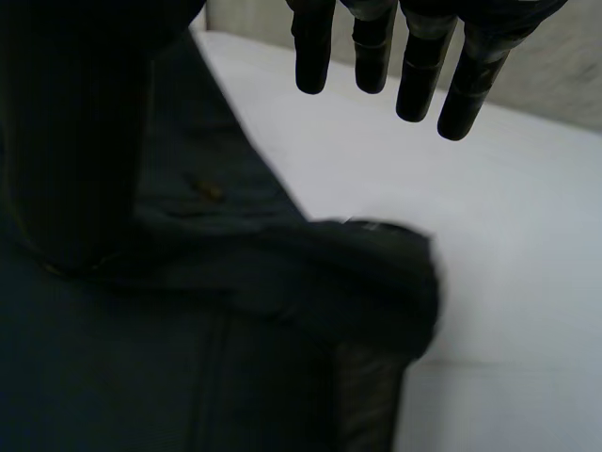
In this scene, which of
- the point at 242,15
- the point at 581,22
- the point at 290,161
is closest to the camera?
the point at 290,161

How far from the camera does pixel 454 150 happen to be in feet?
1.389

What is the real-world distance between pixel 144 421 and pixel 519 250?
27.6cm

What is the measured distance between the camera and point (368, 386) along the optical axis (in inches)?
6.68

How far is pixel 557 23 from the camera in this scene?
498mm

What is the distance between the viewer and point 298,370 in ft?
0.539

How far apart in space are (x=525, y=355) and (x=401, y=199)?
0.159 meters

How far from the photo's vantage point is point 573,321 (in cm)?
23.1

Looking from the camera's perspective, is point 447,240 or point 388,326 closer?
point 388,326

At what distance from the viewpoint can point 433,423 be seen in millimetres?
174

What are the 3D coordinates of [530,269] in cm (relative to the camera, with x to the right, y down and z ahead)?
(17.0, 3.4, 26.7)

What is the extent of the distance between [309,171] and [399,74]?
408 mm

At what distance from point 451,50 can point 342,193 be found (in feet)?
1.385

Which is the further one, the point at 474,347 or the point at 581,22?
the point at 581,22

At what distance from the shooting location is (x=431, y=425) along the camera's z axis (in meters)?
0.174

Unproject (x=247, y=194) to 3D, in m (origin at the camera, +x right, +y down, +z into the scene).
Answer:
(-0.039, -0.022, 0.288)

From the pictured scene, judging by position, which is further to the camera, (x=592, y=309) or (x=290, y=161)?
(x=290, y=161)

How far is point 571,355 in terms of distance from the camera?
211mm

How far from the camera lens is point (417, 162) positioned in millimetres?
390

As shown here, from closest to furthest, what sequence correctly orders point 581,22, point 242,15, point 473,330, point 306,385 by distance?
point 306,385
point 473,330
point 581,22
point 242,15

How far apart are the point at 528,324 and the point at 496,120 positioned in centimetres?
39.2

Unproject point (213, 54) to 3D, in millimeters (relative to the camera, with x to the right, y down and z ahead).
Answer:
(-157, -316, 690)

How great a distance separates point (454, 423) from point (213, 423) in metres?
0.113
